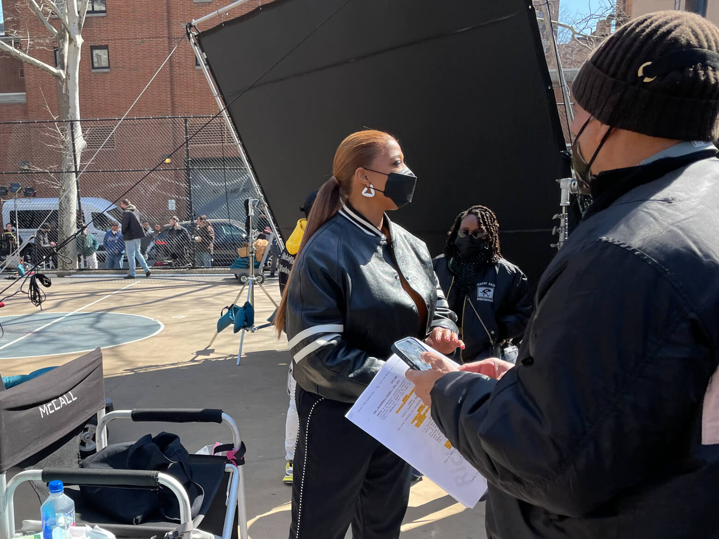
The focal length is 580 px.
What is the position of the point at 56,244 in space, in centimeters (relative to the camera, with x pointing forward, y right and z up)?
(1575, -822, 68)

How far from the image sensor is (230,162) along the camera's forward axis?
798 inches

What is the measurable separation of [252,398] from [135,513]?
3215 millimetres

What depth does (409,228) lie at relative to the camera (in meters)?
5.64

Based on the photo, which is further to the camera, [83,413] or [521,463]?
[83,413]

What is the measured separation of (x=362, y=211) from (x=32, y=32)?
28.2 meters

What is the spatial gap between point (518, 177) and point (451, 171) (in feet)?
2.00

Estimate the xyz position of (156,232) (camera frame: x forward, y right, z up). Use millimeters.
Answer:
(18016, -6325, 1153)

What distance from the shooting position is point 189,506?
2023 mm

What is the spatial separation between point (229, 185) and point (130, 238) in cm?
537

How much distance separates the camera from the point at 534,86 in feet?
14.7

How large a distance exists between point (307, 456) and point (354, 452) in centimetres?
17

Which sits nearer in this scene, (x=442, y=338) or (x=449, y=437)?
(x=449, y=437)

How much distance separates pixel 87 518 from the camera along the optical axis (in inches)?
88.4

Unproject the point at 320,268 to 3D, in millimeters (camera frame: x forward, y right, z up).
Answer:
(2062, -140, 4)

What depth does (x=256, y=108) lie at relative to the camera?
20.5ft

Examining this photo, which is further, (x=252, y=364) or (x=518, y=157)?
(x=252, y=364)

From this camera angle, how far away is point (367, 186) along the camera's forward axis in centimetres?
227

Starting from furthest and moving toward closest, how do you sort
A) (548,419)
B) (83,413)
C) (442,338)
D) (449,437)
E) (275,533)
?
(275,533) → (83,413) → (442,338) → (449,437) → (548,419)

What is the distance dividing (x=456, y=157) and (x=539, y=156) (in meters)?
0.74

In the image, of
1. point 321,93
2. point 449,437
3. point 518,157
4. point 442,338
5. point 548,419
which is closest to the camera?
point 548,419

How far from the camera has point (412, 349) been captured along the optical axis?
150cm

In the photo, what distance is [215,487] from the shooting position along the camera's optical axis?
2.47 metres
